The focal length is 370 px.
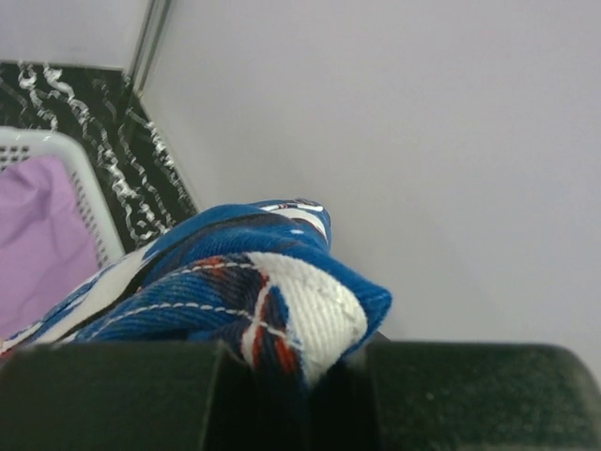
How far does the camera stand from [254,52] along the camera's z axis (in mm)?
487

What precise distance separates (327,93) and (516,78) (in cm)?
19.7

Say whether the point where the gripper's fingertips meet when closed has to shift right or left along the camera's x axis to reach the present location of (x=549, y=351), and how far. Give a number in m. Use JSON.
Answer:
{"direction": "right", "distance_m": 0.024}

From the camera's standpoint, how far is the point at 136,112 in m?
0.651

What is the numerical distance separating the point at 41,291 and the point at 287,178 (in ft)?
1.026

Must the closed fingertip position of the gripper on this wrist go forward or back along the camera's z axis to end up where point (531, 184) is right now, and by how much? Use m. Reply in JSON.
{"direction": "forward", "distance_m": 0.163}

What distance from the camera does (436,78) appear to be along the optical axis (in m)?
0.344

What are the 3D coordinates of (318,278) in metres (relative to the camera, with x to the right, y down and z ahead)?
(0.003, 0.011, 0.080)

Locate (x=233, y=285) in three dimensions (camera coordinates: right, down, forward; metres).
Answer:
(-0.016, 0.013, 0.084)

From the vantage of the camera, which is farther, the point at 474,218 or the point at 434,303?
the point at 434,303

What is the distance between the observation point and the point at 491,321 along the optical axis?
362mm

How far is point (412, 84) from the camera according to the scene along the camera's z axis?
35.9 centimetres

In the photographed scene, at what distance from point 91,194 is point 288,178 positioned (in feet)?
0.784

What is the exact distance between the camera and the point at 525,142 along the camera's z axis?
30.8 cm

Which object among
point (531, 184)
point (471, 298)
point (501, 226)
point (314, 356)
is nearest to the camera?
point (314, 356)

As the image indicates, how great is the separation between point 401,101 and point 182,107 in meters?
0.408

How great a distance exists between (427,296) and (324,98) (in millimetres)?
254

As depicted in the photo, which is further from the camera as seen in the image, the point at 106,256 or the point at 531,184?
the point at 106,256

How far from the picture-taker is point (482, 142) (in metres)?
0.330

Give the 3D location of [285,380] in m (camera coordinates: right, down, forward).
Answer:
(-0.004, 0.028, 0.067)

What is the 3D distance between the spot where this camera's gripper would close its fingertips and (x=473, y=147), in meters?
0.262

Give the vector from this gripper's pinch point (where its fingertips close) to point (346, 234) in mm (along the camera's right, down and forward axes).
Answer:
(53, -13, 304)

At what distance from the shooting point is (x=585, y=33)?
10.54 inches

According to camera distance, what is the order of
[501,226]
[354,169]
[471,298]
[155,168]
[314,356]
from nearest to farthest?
[314,356] → [501,226] → [471,298] → [354,169] → [155,168]

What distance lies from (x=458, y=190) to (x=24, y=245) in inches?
18.39

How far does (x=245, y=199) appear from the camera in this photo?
0.564m

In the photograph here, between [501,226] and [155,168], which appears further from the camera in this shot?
[155,168]
